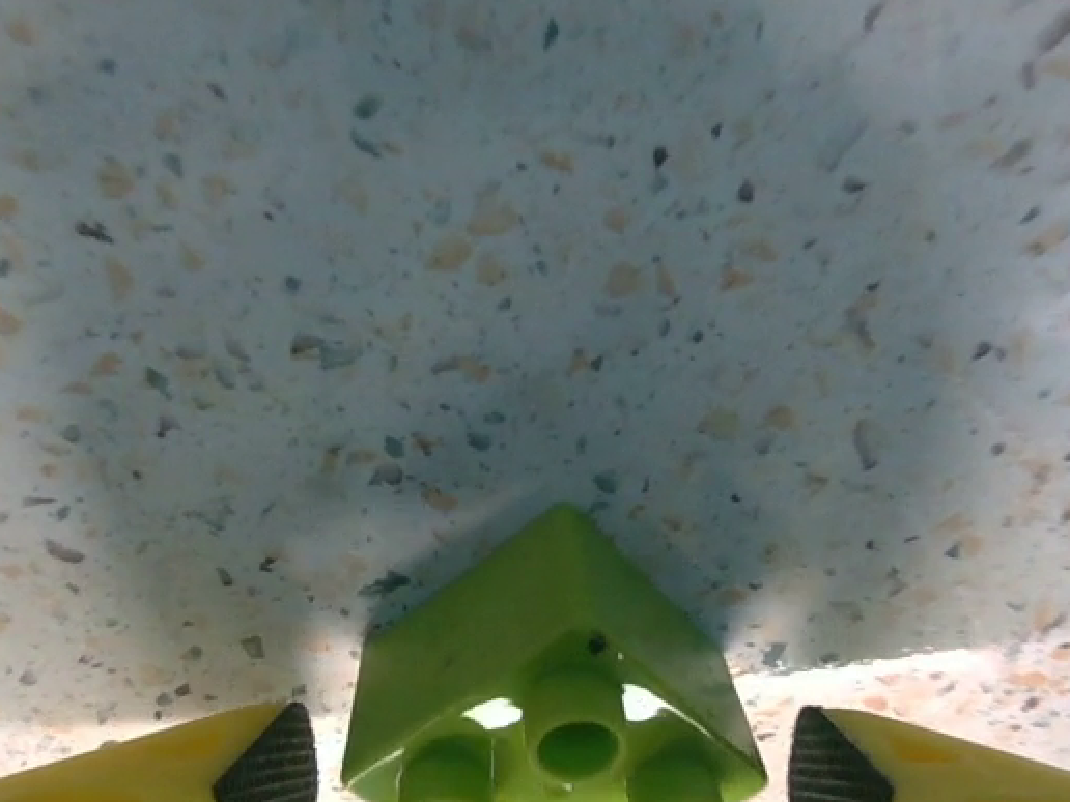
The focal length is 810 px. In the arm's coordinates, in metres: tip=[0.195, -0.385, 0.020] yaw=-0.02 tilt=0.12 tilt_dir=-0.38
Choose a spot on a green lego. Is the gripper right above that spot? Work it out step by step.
Green lego: at (546, 680)
Spot straight below the gripper: (552, 746)
Error right in the picture: about -0.001 m
Error up in the picture: about 0.022 m
Picture right, in the arm's axes = (cos(yaw), sin(yaw)) = (cos(-0.02), sin(-0.02)) = (1.000, -0.020)
Picture up, in the arm's axes = (-sin(yaw), cos(yaw)) = (0.020, 1.000)
Move = error right * picture right + error up * picture up = -0.001 * (1.000, -0.020) + 0.022 * (0.020, 1.000) = (-0.001, 0.022) m
Goal = tip + move = (0.195, -0.385) + (-0.001, 0.022) = (0.194, -0.363) m
Length of the move = sqrt((-0.001)^2 + 0.022^2) = 0.022 m
Lined up (within 0.02 m)? 0.022 >= 0.02, so no
